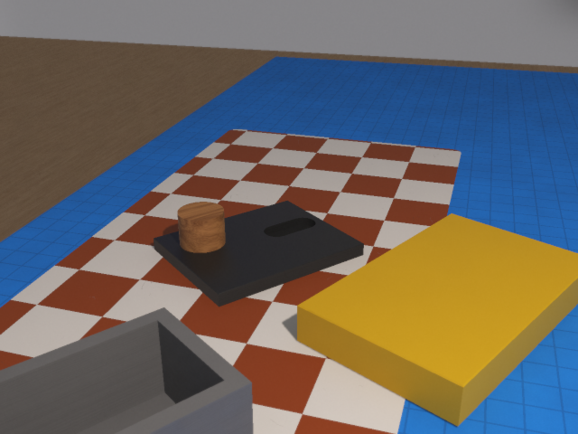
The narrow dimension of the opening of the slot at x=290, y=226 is 0.8 in.
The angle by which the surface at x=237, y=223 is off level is 0 deg.
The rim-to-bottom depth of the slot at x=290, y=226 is 0.3 in.
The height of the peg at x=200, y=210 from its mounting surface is 1.1 in.
